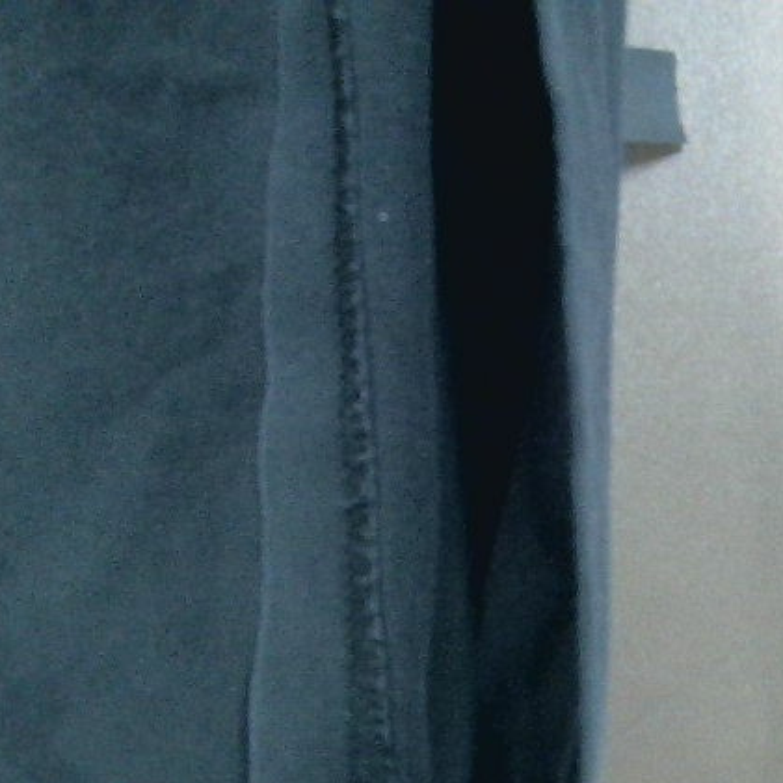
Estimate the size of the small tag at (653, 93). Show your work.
Real size ≈ 1.6 cm
Endpoints: (653, 51), (653, 144)
Apparent size = 144 − 51 = 93 px
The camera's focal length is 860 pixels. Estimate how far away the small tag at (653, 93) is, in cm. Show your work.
Depth = focal length × real size ÷ apparent size = 860 × 1.6 ÷ 93 = 14.8 cm
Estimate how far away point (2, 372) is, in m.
0.143
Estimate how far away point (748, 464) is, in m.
0.151
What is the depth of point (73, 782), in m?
0.142
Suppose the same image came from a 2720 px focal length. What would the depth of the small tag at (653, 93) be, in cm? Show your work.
Depth = focal length × real size ÷ apparent size = 2720 × 1.6 ÷ 93 = 46.8 cm
